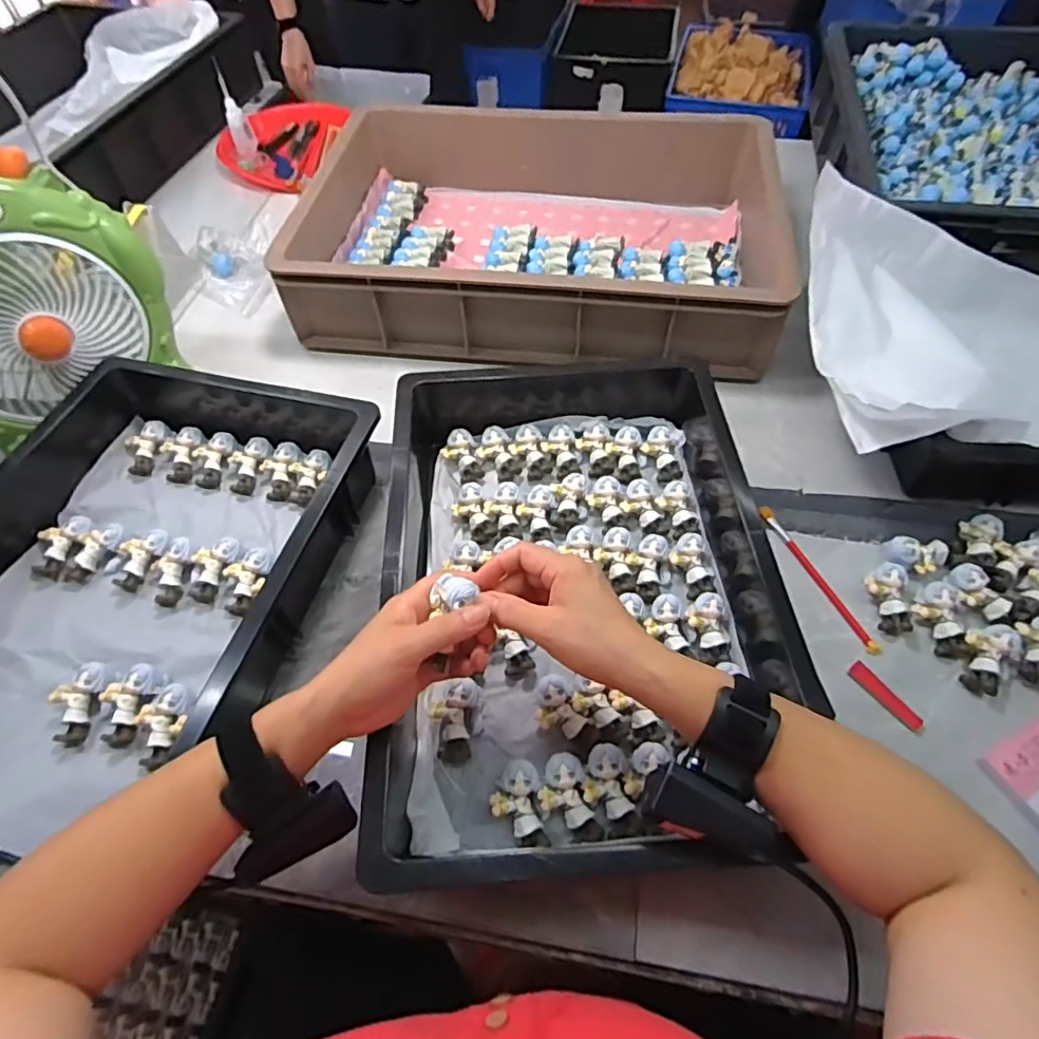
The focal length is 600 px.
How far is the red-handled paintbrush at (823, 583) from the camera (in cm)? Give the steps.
Edge pixels: (759, 507), (878, 655)
True size parallel to the image plane ≈ 18.0 cm
Size in the image = √((878 − 759)² + (655 − 507)²) = 190 px
Depth = focal length × true size / size in the image = 600 × 18.0 / 190 = 56.8 cm
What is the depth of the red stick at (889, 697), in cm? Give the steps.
Edge pixels: (851, 665), (921, 731)
True size parallel to the image plane ≈ 8.1 cm
Size in the image = √((921 − 851)² + (731 − 665)²) = 96 px
Depth = focal length × true size / size in the image = 600 × 8.1 / 96 = 50.6 cm
